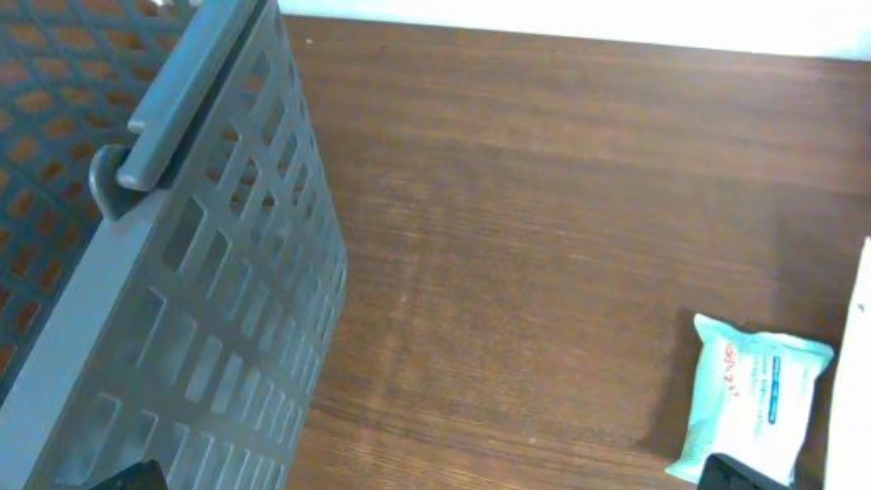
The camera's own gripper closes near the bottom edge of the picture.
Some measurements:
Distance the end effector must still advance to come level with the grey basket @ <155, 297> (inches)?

3.6

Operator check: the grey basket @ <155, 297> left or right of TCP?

left

